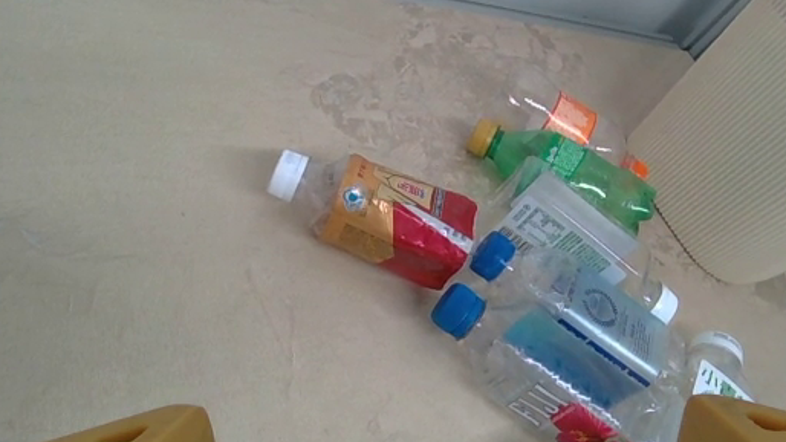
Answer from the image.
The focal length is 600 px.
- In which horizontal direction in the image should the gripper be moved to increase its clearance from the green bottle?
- left
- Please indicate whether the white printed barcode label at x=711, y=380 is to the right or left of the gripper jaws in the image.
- right
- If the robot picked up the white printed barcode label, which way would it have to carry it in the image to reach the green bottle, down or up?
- up
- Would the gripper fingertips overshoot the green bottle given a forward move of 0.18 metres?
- no
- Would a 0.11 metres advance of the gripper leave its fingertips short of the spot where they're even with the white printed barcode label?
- yes
